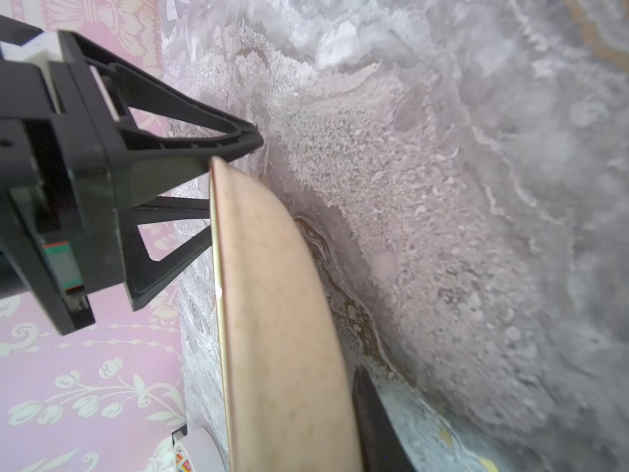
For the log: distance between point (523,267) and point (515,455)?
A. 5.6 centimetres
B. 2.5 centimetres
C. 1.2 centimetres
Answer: A.
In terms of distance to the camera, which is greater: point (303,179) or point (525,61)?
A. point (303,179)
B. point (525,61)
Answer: A.
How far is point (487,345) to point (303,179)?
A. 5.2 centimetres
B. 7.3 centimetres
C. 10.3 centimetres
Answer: C.
